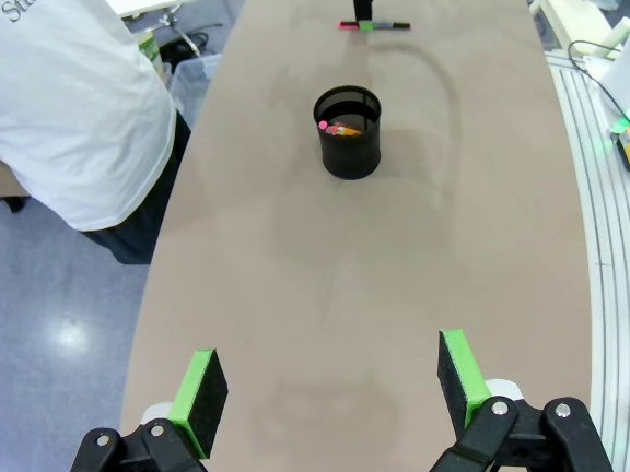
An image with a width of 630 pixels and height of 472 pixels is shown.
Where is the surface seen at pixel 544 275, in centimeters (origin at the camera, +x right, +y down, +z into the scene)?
(29.5, 5.1, 45.3)

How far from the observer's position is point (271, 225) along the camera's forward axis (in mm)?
528

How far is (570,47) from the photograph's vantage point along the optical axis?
757 millimetres

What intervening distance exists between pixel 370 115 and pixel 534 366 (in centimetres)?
37.9

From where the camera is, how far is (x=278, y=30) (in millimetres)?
685

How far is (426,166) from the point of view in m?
0.533

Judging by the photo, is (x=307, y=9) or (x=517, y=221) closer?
(x=517, y=221)

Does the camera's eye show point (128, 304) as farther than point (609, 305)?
Yes

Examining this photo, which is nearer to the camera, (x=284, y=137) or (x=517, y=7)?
(x=284, y=137)

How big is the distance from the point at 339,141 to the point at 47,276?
1828 millimetres

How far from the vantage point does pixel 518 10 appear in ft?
2.123

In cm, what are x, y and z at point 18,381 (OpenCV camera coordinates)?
(-146.3, 70.8, 146.3)

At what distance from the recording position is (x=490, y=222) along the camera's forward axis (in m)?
0.490

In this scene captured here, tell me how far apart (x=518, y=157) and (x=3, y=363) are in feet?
7.433

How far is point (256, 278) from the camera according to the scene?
0.503m

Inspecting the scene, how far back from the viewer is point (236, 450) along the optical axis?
42.2cm

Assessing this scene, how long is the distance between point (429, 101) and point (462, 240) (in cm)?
23.5

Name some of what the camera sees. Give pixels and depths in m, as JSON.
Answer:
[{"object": "pen holder", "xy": [347, 133], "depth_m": 0.448}]
